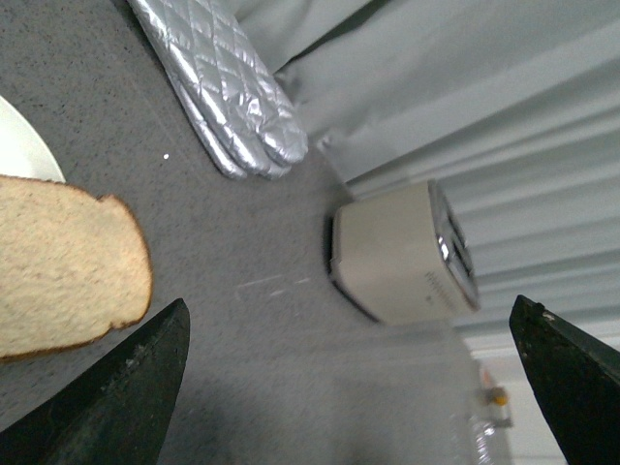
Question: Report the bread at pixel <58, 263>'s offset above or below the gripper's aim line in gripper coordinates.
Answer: 2.4 inches down

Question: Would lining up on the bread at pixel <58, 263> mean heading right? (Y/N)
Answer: N

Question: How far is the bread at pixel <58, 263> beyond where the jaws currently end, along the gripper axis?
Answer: 4.4 inches

